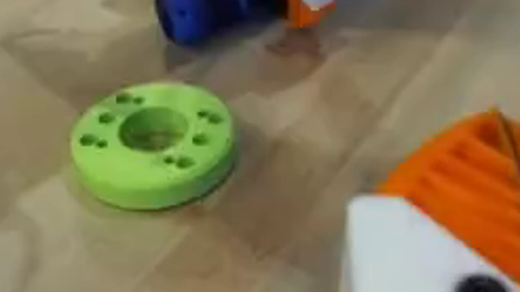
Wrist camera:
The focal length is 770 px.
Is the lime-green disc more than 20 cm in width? No.
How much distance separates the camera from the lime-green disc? 43.9 cm.
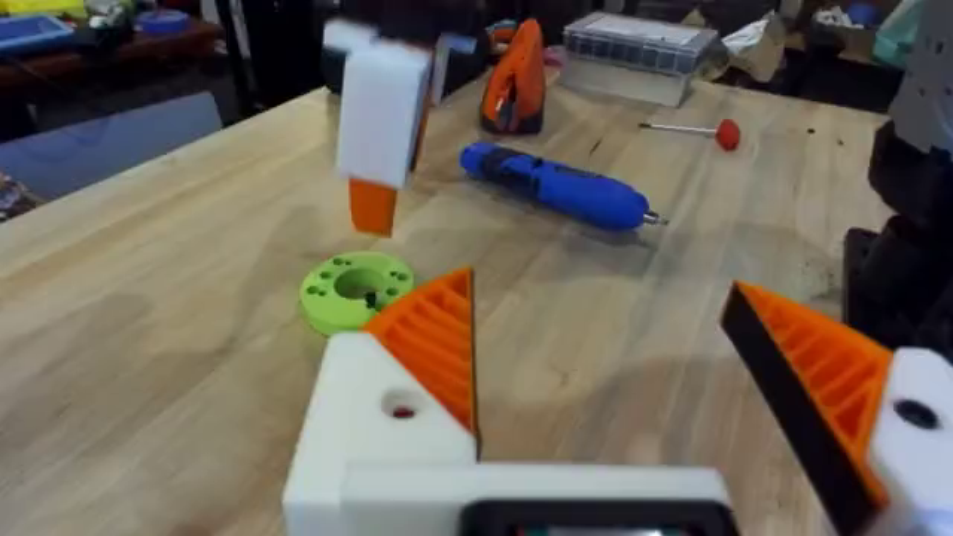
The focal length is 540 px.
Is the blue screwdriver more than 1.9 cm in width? Yes.
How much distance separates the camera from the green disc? 43.9 cm.
